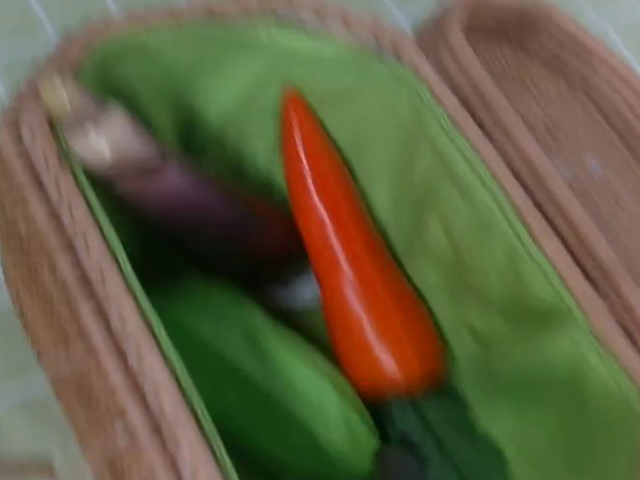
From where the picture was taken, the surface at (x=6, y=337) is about 38.0 centimetres away.
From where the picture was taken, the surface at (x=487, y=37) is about 46.2 centimetres away.
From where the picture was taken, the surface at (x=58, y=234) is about 27.7 centimetres away.
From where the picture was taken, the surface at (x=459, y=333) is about 36.7 centimetres away.
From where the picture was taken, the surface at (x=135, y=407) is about 25.3 centimetres away.
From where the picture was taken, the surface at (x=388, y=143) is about 36.6 centimetres away.
